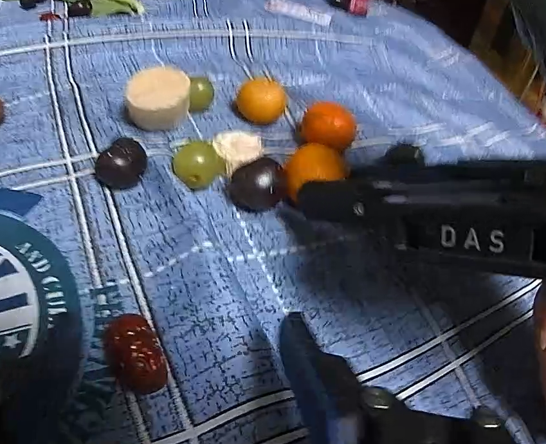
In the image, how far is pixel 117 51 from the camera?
28.2 cm

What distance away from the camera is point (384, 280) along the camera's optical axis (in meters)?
0.192

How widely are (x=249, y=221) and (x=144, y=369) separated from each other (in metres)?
0.096

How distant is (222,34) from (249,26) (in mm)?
49

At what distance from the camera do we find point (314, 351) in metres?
0.101

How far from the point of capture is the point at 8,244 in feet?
0.486

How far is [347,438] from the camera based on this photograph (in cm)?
7.2

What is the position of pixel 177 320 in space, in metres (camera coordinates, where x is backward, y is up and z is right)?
(-0.145, -0.038, -0.036)

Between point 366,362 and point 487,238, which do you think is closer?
point 487,238

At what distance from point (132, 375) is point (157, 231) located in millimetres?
76

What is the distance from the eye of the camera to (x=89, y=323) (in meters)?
0.137

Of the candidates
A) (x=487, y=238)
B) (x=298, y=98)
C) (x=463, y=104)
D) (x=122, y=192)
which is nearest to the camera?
(x=487, y=238)

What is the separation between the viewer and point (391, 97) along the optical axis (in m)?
0.335

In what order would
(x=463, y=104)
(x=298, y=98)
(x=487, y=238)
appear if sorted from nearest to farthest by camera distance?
(x=487, y=238)
(x=298, y=98)
(x=463, y=104)

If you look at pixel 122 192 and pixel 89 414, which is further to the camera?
pixel 122 192

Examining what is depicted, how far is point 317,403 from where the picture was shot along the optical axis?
8.3 centimetres

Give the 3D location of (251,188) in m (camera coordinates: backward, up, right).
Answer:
(-0.192, 0.016, -0.011)

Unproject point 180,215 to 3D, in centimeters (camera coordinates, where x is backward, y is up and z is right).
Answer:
(-18.1, 0.3, -4.3)

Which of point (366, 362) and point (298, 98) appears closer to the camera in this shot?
point (366, 362)

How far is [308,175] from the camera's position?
19.6 cm

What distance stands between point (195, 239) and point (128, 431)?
0.277 feet

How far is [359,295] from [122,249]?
4.38 inches

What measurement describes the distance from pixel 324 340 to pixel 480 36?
2.580 metres
